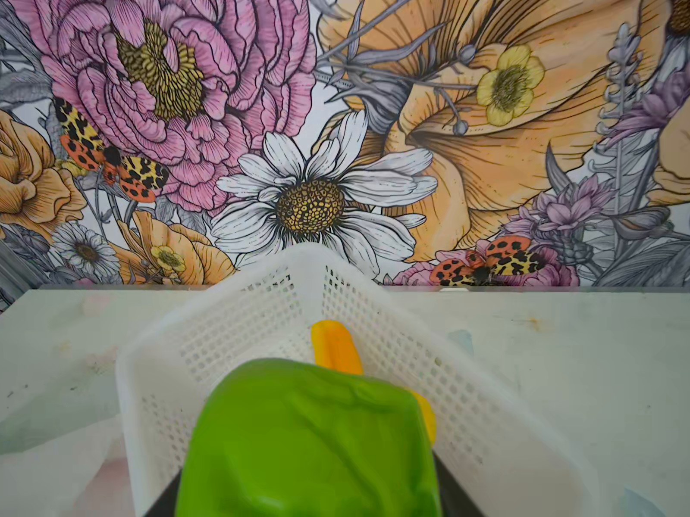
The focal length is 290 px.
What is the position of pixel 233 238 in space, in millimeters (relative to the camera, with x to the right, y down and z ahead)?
(-186, -30, 461)

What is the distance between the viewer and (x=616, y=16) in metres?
0.292

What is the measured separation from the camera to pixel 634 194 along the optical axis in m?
0.387

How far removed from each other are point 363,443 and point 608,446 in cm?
35.6

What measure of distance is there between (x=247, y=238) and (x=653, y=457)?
515 millimetres

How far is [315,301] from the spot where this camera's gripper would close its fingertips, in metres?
0.319

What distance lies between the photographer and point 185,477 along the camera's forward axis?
0.205ft

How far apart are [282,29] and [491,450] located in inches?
16.35

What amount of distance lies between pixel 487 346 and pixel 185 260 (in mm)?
494

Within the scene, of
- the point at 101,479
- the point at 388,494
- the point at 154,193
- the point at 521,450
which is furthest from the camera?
the point at 154,193

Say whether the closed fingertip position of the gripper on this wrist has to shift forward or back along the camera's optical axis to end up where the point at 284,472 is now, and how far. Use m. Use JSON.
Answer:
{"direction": "back", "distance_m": 0.026}

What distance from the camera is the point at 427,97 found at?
331 millimetres

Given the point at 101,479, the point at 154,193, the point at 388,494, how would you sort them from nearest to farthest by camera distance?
1. the point at 388,494
2. the point at 101,479
3. the point at 154,193

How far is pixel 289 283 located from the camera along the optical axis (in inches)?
15.29

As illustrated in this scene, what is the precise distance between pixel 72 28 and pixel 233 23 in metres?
0.188

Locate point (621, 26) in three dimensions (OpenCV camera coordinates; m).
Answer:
(0.238, -0.190, 0.296)

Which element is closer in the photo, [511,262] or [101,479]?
[101,479]

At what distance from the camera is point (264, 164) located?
15.13 inches

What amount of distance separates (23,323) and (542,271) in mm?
871

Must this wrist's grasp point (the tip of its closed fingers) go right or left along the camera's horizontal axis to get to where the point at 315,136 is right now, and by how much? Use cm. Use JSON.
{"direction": "left", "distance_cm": 2.7}

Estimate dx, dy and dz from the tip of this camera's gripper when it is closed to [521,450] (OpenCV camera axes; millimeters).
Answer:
(143, 80, 137)

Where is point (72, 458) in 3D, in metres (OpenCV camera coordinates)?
(-0.320, 0.219, 0.294)

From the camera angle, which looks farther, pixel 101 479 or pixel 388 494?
pixel 101 479

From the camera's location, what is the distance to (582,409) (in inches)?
12.83

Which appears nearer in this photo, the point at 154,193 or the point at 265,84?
the point at 265,84

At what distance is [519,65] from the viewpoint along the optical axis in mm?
313

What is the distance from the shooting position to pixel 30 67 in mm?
325
